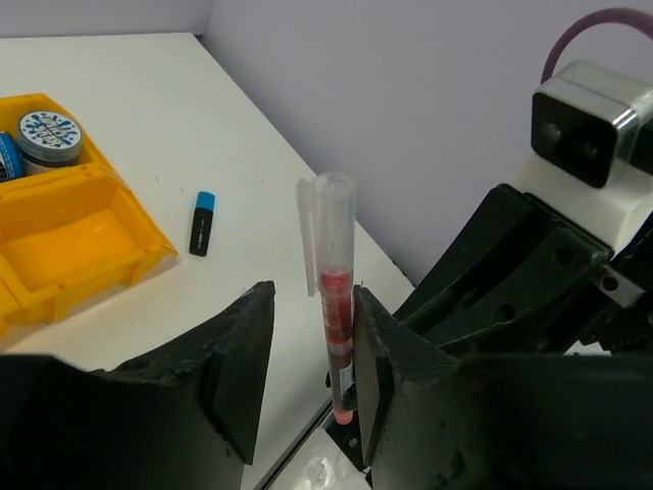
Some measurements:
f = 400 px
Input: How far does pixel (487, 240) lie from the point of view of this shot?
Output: Estimated at 18.6 cm.
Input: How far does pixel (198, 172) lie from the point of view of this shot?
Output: Estimated at 63.5 cm.
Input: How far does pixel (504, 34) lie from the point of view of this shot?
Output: Estimated at 55.5 cm.
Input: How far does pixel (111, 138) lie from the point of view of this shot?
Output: Estimated at 58.2 cm.
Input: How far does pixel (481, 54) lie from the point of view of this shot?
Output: Estimated at 58.1 cm.
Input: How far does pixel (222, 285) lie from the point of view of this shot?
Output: Estimated at 55.2 cm.
